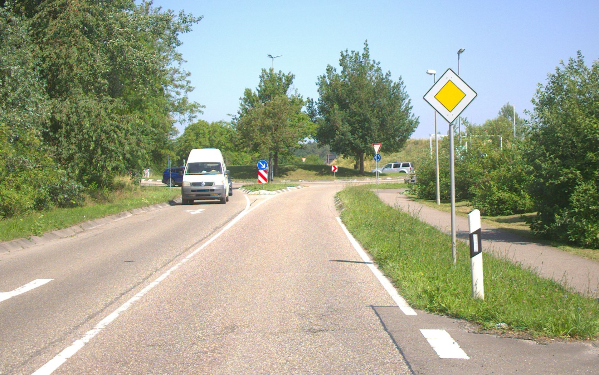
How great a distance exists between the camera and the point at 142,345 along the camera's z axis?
8957mm

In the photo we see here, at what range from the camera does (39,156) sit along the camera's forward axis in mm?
35167

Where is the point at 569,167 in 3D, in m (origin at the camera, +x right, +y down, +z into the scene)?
(5.86, -0.36, 23.03)

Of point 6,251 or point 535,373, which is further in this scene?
point 6,251

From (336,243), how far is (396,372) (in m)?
12.6

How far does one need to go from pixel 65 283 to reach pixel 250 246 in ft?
20.5

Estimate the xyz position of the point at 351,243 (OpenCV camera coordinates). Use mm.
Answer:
(1033, 1149, 20615)

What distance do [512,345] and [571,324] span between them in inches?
25.9

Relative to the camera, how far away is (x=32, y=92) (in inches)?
1304

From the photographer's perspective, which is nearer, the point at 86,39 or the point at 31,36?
the point at 31,36

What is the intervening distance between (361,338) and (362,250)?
9.53m

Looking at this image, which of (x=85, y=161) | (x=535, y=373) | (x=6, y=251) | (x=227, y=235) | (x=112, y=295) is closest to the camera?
(x=535, y=373)

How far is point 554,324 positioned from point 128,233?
15.7 metres

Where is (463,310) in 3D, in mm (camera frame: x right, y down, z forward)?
(1677, 1273, 10792)

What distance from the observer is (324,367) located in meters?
8.06

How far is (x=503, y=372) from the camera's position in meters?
7.99

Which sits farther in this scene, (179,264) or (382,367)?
(179,264)

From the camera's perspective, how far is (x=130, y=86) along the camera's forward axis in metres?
46.6

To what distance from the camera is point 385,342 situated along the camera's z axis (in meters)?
9.24

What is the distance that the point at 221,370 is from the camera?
796 centimetres

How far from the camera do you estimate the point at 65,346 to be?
9169 millimetres

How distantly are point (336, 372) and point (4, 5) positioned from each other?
34548mm

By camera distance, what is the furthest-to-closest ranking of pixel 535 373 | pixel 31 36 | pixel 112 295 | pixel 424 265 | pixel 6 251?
pixel 31 36
pixel 6 251
pixel 424 265
pixel 112 295
pixel 535 373
